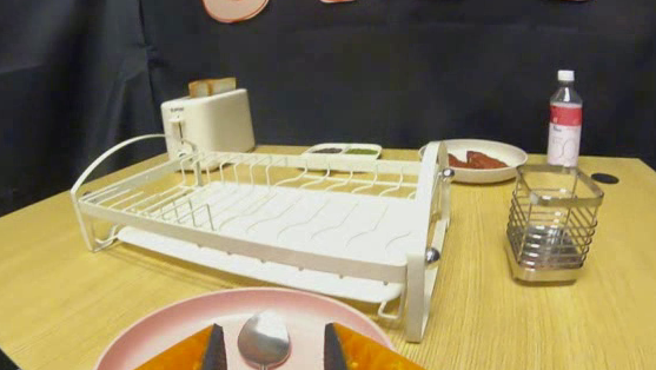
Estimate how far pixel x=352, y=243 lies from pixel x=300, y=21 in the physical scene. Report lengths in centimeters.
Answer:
Around 70.0 cm
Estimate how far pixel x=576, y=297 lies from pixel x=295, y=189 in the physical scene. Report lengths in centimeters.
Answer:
Around 39.5 cm
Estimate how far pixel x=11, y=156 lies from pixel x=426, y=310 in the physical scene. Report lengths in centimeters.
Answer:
Around 101.3 cm
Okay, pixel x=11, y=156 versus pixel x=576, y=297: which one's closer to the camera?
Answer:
Pixel x=576, y=297
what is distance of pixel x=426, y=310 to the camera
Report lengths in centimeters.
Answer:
Around 27.1 cm
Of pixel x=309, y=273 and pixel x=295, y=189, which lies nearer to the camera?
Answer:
Pixel x=309, y=273
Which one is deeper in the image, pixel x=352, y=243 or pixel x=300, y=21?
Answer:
Pixel x=300, y=21
